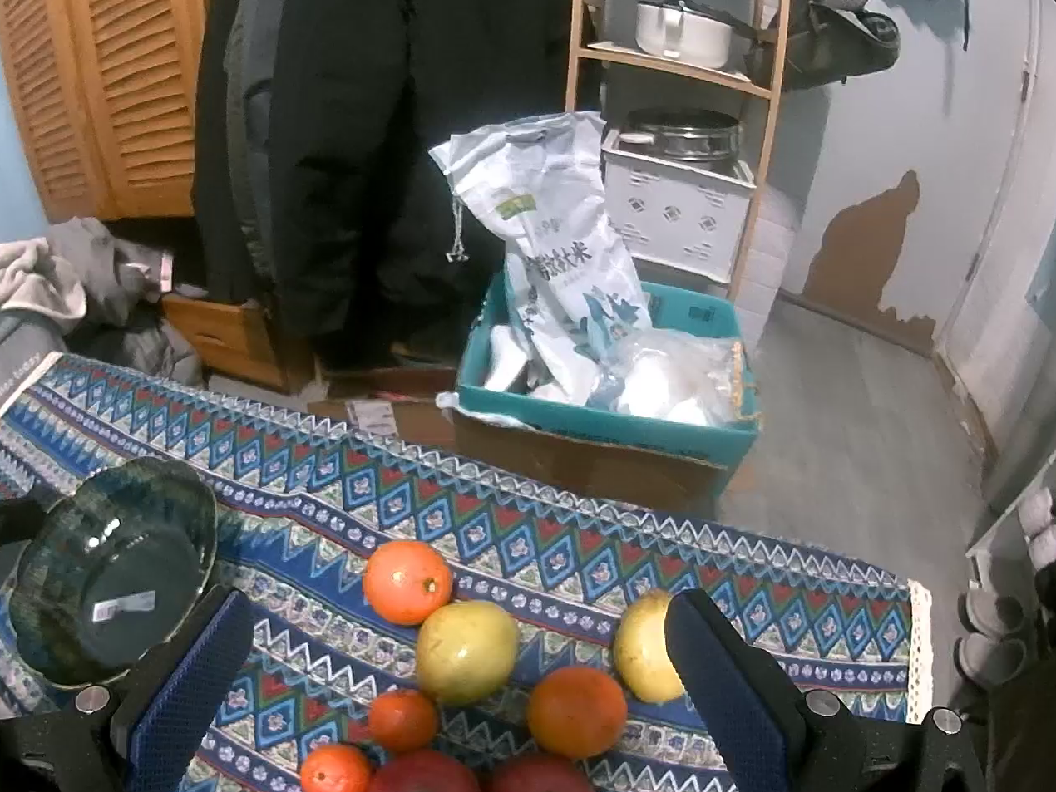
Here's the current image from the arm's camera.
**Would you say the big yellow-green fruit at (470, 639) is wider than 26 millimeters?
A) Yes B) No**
A

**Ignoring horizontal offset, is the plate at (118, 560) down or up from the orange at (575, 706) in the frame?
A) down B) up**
B

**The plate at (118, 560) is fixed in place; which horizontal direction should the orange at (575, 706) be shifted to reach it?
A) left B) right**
A

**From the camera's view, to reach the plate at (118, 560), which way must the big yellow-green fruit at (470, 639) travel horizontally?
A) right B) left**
B

